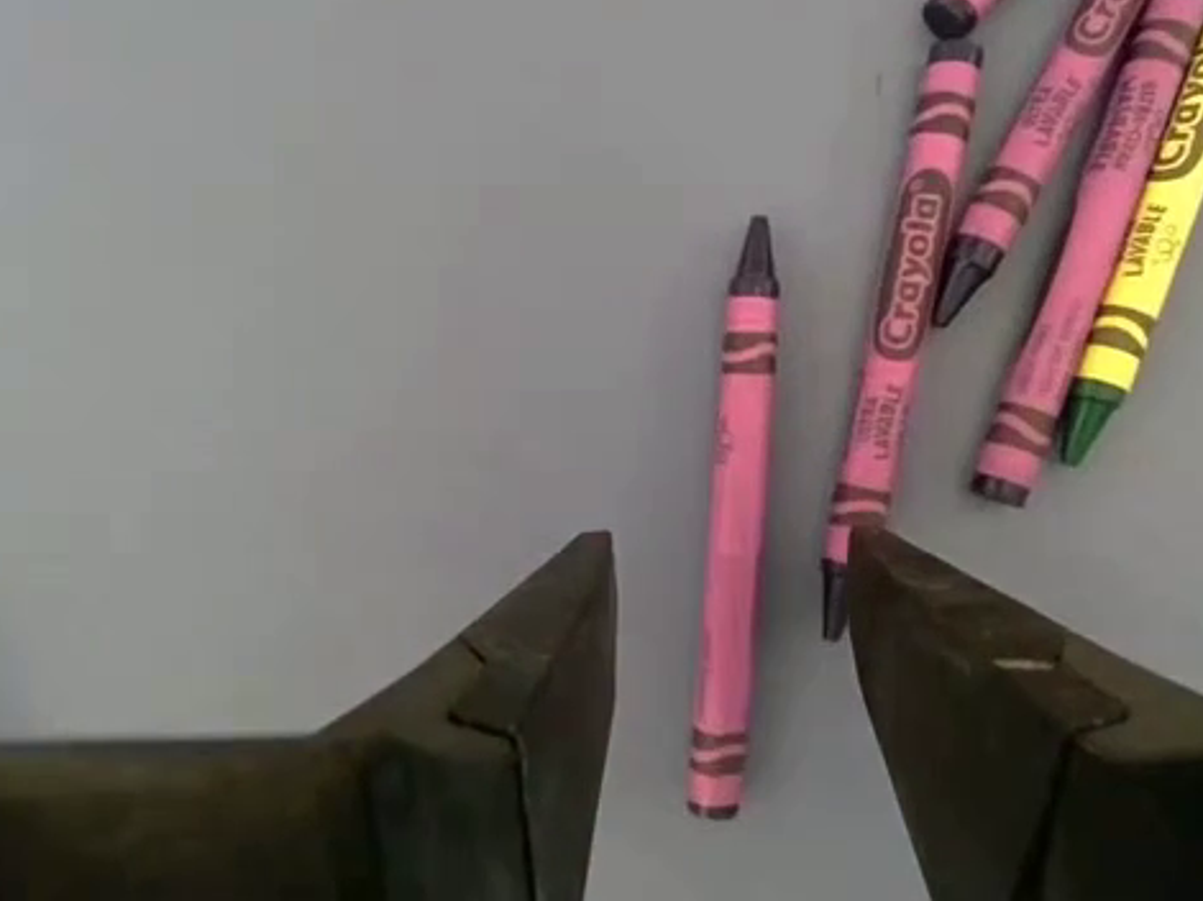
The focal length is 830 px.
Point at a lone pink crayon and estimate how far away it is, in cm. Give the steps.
Position in the image: (730, 515)
Endpoints: (713, 818), (762, 215)
Apparent size = √((762 - 713)² + (818 - 215)²) = 605 px
Actual size ≈ 8.9 cm
Distance from the camera = focal length · actual size / apparent size = 830 · 8.9 / 605 = 12.2 cm
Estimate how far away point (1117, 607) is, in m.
0.121
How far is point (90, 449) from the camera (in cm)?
13.5
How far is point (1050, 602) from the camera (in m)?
0.122
